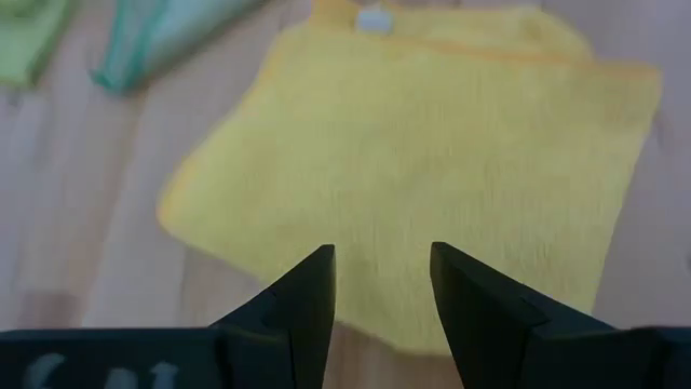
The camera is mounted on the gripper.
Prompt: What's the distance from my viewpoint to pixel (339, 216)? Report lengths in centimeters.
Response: 14.4 cm

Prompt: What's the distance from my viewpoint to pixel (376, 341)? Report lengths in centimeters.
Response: 14.4 cm

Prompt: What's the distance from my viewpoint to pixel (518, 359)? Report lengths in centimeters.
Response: 6.0 cm

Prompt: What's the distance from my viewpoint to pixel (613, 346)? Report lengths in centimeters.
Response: 4.1 cm

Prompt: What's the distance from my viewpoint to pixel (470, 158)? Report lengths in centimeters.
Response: 14.8 cm

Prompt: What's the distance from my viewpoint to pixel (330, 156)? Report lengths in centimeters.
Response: 15.5 cm

